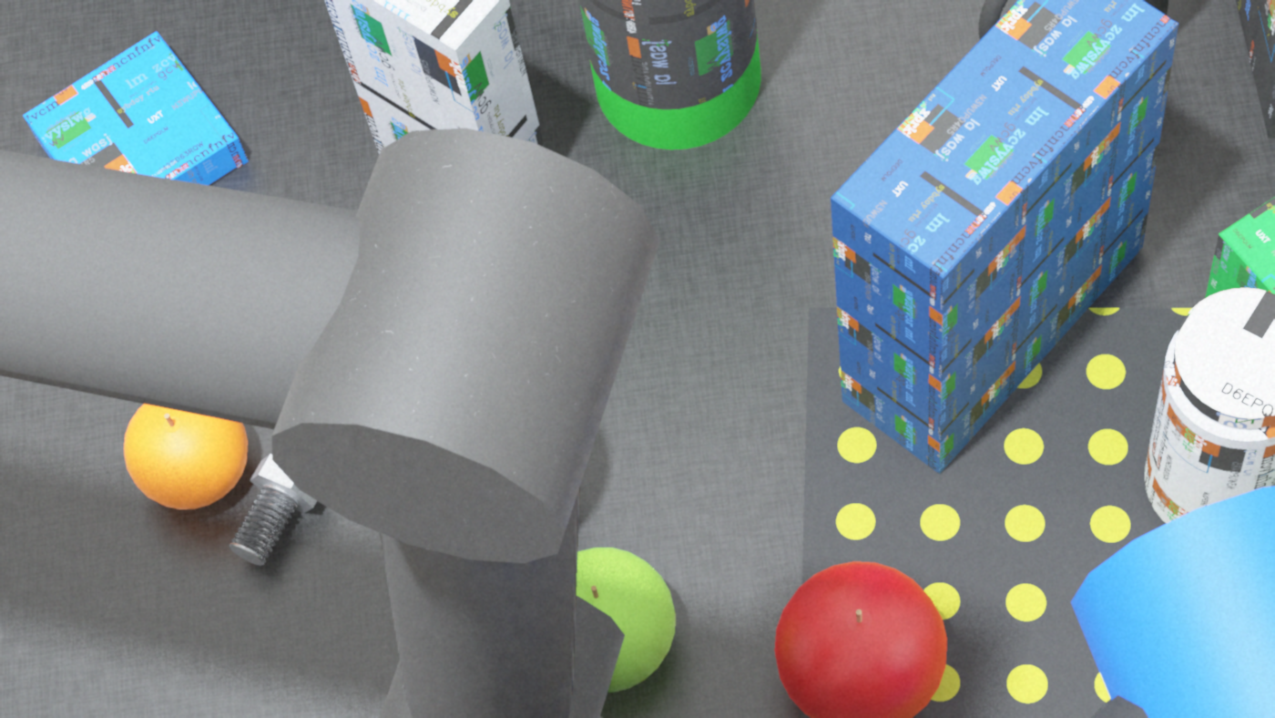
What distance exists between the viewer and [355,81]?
1.34m

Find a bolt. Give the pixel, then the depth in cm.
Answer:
(268, 512), 129.8 cm

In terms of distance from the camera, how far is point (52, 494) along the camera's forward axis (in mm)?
1338

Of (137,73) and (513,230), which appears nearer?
(513,230)

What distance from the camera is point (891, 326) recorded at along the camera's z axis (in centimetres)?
119.7

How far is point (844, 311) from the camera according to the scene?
4.015 ft

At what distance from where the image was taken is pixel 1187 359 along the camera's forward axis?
1153 mm

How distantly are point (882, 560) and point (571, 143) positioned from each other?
28.5 centimetres

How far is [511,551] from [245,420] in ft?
0.28

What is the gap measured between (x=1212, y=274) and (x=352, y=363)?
2.144 ft

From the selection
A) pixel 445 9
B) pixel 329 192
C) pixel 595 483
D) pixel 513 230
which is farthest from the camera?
pixel 329 192

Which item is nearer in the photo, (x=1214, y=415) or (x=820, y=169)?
(x=1214, y=415)

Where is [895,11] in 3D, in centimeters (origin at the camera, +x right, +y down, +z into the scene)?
(13.7, -18.4, 141.7)

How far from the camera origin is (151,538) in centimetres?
132.2

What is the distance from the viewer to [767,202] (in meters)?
1.37

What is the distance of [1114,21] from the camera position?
1160 millimetres

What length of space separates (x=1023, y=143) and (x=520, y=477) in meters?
0.49

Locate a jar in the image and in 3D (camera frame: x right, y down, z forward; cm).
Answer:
(1215, 405), at (24.7, 2.0, 114.3)

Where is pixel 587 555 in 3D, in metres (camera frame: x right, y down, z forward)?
(-0.023, 0.091, 1.238)
